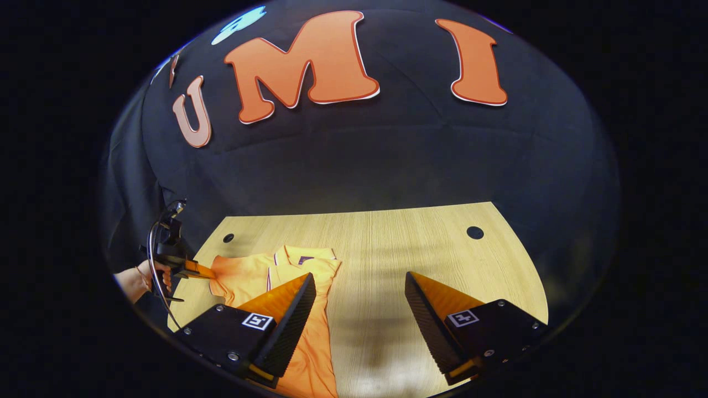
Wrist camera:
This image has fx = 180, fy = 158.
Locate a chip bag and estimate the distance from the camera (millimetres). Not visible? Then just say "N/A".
N/A
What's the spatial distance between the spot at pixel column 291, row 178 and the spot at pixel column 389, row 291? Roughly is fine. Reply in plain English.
That's roughly 429 mm.
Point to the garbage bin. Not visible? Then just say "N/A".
N/A
